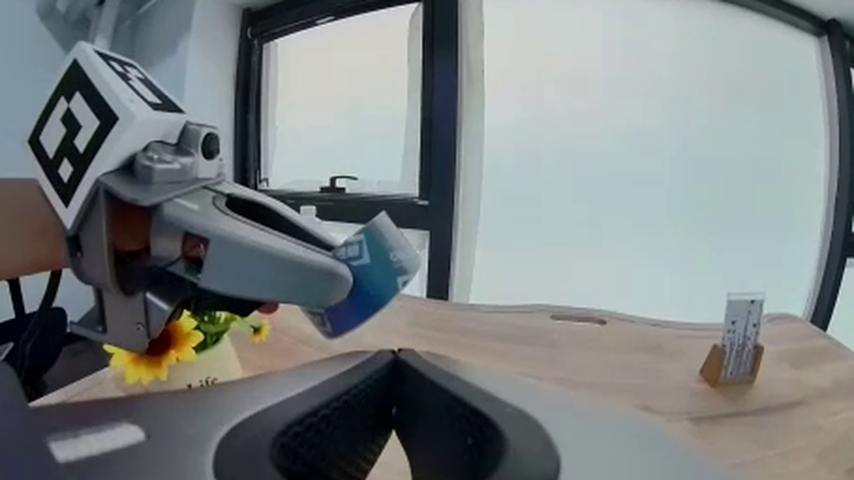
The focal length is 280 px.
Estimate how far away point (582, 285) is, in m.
0.82
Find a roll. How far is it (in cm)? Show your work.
Position in the image: (376, 267)
Endpoints: (335, 252), (384, 306)
Size in pixels = √((384 − 335)² + (306 − 252)²) = 73 px
Real size ≈ 4.0 cm
Depth = focal length × real size / size in pixels = 280 × 4.0 / 73 = 15.3 cm
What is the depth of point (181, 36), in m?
0.87
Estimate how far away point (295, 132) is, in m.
1.13
